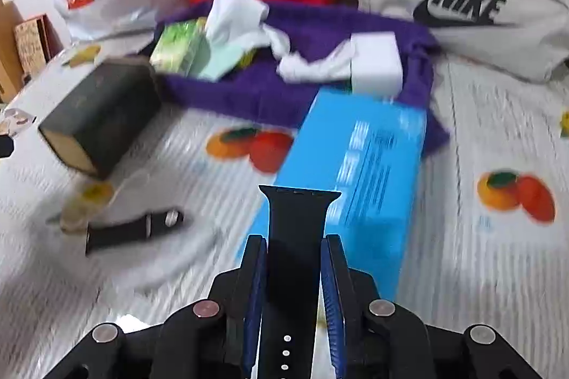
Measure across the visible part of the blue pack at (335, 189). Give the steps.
Physical size: about 8.4 cm
Edge pixels: (276, 177), (411, 205)
Apparent size = sqrt((411 - 276)^2 + (205 - 177)^2) = 138 px
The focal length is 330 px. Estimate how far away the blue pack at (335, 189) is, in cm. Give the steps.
Depth = focal length * physical size / apparent size = 330 * 8.4 / 138 = 20.1 cm
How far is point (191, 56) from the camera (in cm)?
35.4
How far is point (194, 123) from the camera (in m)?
0.328
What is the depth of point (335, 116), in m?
0.234
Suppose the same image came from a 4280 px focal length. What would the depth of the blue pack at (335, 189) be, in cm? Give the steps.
Depth = focal length * physical size / apparent size = 4280 * 8.4 / 138 = 260.5 cm
